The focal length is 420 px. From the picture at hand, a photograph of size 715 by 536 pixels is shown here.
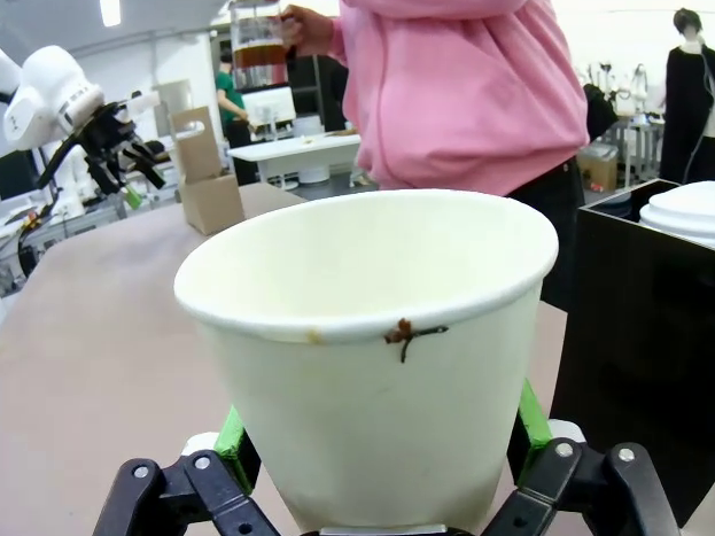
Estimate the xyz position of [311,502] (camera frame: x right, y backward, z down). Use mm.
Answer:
(-11, -88, 56)

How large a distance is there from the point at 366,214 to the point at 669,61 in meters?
3.045

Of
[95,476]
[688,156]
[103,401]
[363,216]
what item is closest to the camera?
[363,216]

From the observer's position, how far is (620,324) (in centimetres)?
16.1

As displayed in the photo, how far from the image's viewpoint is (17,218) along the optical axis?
195.9 cm

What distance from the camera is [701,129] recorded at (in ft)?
6.339

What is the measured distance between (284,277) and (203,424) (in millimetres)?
197

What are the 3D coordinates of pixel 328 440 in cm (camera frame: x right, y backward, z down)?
(-0.5, -7.4, 3.2)

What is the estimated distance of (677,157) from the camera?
222.6 centimetres

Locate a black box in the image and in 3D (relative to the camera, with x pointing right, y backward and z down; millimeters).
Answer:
(651,338), at (127, -147, 29)

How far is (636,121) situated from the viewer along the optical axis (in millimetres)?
3796

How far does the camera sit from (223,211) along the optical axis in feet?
2.314

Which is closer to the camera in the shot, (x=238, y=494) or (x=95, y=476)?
(x=238, y=494)

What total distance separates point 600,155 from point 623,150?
20.16 inches

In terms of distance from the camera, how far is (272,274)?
12.5 centimetres

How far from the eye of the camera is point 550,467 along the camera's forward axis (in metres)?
0.082

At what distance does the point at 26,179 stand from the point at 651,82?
260.90 inches

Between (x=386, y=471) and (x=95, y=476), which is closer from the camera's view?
(x=386, y=471)
